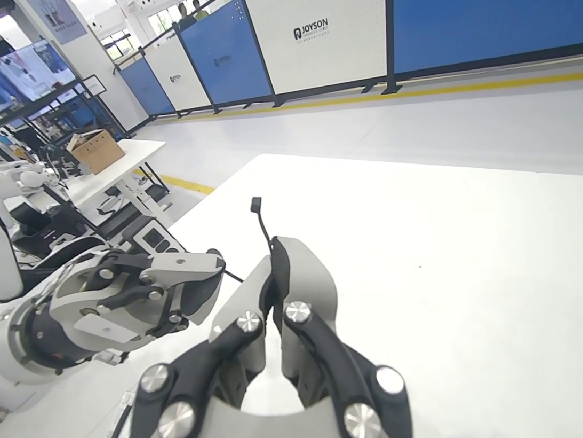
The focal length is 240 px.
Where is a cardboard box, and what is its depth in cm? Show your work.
Pixel: (95, 145)
Opposite edges: (83, 133), (108, 166)
Apparent size = √((108 − 83)² + (166 − 133)²) = 41 px
Physical size ≈ 25.4 cm
Distance from the camera = focal length × physical size ÷ apparent size = 240 × 25.4 ÷ 41 = 148.7 cm
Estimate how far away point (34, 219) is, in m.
1.41
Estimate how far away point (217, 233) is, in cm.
51.3
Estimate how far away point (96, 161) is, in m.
1.39
